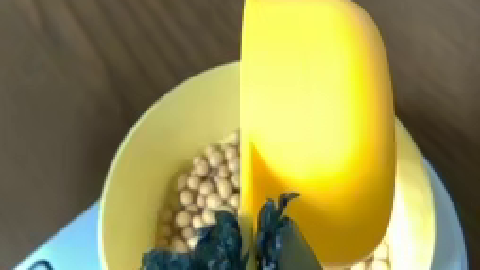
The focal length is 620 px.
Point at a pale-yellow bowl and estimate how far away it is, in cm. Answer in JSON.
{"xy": [189, 118], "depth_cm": 25.6}
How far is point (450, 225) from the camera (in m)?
0.251
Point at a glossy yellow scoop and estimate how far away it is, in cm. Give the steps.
Location: (316, 95)
Opposite edges: (240, 125), (394, 125)
Size in pixels = 394 − 240 = 154 px
Actual size ≈ 3.2 cm
Depth = focal length × actual size / size in pixels = 620 × 3.2 / 154 = 12.9 cm
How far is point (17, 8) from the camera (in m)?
0.388
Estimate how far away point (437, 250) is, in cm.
24.3
